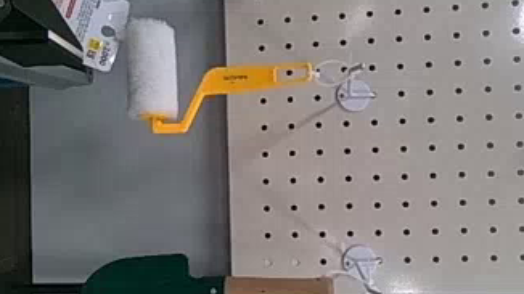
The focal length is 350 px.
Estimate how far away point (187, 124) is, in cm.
29.9
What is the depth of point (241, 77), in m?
0.297
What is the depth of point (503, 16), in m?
0.353
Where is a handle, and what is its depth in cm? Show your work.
Pixel: (241, 286)
Opposite edges: (225, 288), (333, 290)
Apparent size = sqrt((333 - 225)**2 + (290 - 288)**2) = 108 px
True size ~ 8.8 cm
Depth = focal length * true size / apparent size = 350 * 8.8 / 108 = 28.5 cm
